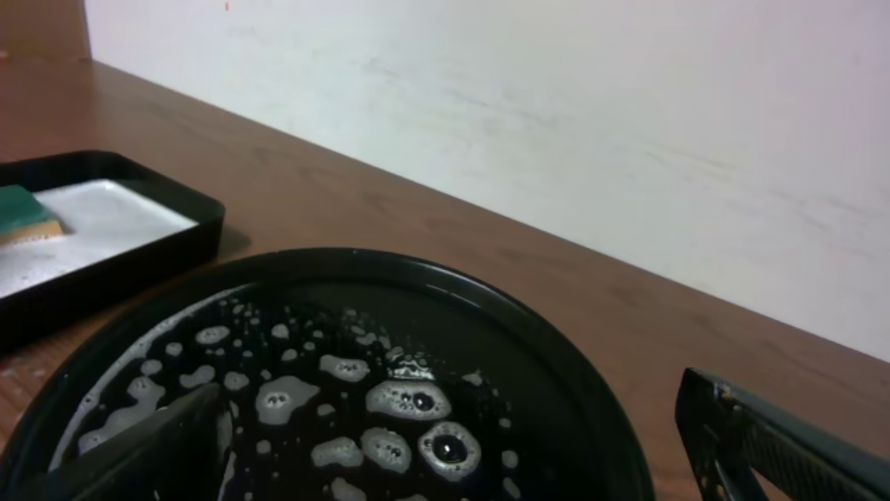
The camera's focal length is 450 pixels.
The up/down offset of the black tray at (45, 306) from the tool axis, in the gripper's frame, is 8.5 cm down.
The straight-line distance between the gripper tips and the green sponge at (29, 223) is 42.2 cm.
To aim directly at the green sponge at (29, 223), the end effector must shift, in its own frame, down.
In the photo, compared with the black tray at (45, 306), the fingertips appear lower.
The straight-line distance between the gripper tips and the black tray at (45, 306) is 32.5 cm.
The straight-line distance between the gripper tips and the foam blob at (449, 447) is 21.7 cm.
